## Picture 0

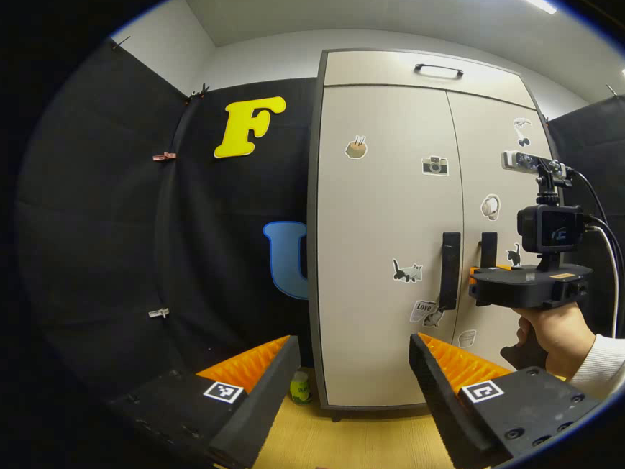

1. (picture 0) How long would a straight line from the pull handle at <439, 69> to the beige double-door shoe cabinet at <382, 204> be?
38.8 cm
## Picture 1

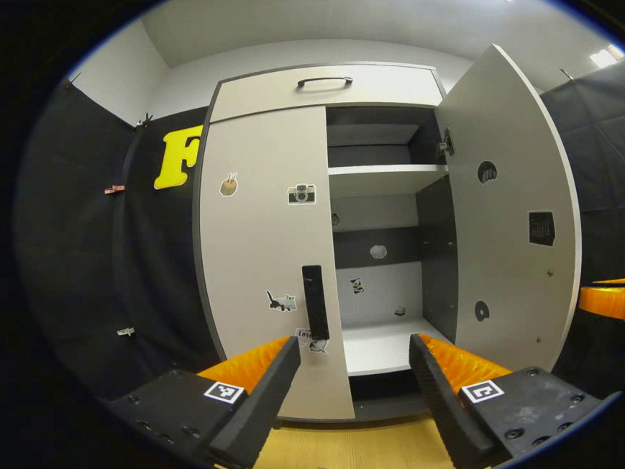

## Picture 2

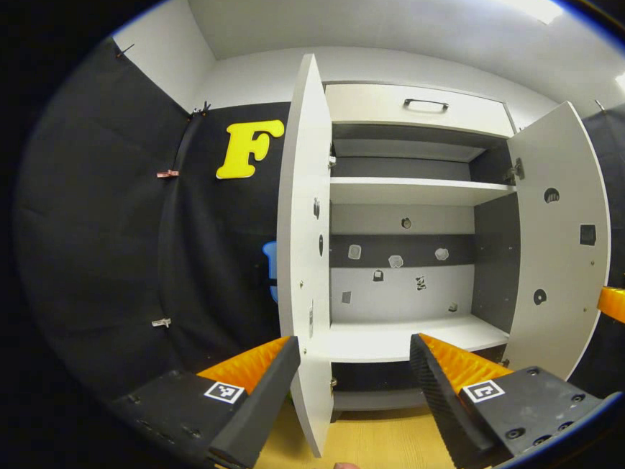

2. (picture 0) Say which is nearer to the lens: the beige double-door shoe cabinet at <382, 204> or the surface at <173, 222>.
the beige double-door shoe cabinet at <382, 204>
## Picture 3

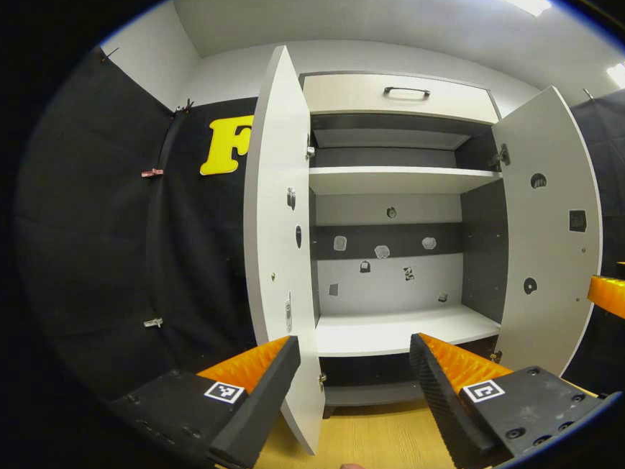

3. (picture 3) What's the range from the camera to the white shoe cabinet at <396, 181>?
52.7 cm
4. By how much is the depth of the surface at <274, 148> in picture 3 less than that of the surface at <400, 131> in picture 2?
22.6 cm
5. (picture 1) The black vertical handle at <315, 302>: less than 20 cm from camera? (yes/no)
no
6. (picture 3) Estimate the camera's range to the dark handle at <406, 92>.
41.7 cm
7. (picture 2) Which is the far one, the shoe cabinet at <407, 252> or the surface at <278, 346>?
the shoe cabinet at <407, 252>
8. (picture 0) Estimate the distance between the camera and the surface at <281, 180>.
78.4 cm
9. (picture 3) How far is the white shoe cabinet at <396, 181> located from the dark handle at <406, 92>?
26.1 cm
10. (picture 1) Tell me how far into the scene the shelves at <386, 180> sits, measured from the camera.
46.7 cm
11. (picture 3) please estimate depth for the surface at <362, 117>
46.2 cm
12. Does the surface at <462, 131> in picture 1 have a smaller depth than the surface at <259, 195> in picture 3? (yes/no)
no
